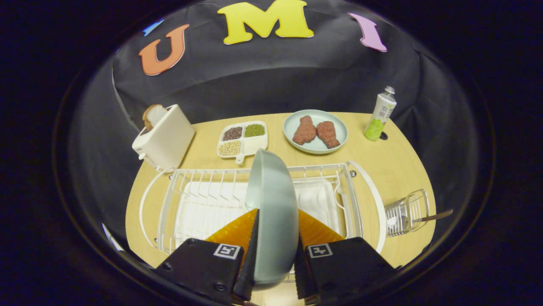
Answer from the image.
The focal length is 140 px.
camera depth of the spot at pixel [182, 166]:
40.7 centimeters
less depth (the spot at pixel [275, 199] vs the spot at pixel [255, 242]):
The spot at pixel [255, 242]
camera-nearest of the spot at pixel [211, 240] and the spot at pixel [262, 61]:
The spot at pixel [211, 240]
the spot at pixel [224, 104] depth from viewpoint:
56.0 centimeters
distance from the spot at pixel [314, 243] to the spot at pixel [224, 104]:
65.2 centimeters
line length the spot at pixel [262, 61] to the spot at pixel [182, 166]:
54.7 centimeters
